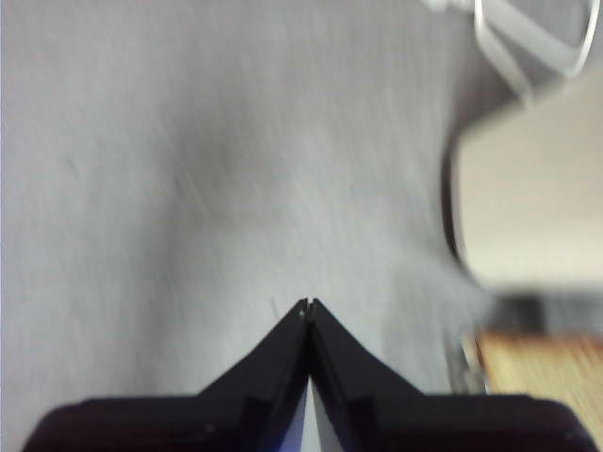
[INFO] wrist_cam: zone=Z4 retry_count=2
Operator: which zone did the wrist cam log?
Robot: The log gives the zone as Z4.
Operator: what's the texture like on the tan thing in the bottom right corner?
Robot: mottled and rough-looking
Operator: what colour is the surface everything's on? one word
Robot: Grey
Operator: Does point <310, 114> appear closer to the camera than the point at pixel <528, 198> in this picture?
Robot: No
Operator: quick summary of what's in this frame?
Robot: A blurry view past a black gripper onto a grey surface, with a rounded off-white object, a white cord-like strip and a tan, rough-looking piece along the right side.
